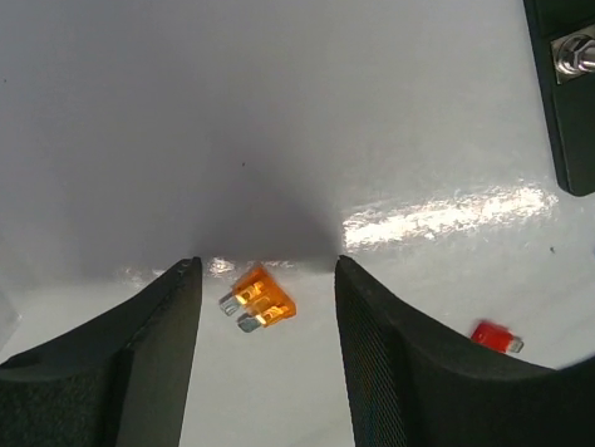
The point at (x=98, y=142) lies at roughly 13.0 centimetres from the camera.
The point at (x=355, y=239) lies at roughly 15.2 centimetres from the camera.
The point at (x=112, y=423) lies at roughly 7.4 centimetres from the camera.
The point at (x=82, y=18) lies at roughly 11.7 centimetres from the camera.
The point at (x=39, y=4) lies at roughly 11.4 centimetres from the camera.
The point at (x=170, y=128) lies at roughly 13.1 centimetres from the camera.
